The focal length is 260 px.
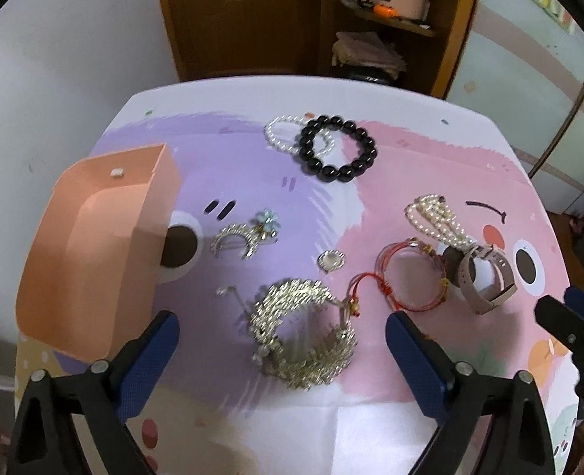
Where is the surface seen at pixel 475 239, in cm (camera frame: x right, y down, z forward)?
(19.4, 0.1, 21.9)

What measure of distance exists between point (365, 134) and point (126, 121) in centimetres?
34.7

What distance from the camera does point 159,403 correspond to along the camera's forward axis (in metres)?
0.14

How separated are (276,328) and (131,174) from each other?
21.0 centimetres

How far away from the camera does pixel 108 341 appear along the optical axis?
158mm

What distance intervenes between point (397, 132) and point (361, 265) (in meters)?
0.20

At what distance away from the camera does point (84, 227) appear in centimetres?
20.4

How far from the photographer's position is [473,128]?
330mm

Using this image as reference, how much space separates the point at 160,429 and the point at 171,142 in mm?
300

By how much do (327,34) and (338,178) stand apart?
1366 mm

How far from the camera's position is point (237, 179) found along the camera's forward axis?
0.24 meters

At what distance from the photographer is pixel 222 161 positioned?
254 mm

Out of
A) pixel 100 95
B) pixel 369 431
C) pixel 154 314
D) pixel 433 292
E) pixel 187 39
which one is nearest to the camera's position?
pixel 369 431

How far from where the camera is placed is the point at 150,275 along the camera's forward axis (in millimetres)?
174

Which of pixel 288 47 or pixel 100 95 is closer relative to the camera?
pixel 100 95

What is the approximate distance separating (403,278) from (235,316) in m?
0.14

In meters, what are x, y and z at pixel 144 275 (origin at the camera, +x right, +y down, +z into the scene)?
(-0.107, 0.028, 0.163)

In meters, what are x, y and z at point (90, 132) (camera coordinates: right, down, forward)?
(-0.740, -0.400, 0.668)

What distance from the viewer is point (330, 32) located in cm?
106.0

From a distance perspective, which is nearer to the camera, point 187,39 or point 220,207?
point 220,207

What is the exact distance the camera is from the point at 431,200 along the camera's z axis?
0.24 m

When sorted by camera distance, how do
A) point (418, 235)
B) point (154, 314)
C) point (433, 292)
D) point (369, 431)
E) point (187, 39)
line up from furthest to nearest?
1. point (187, 39)
2. point (418, 235)
3. point (433, 292)
4. point (154, 314)
5. point (369, 431)

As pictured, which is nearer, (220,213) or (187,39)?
(220,213)
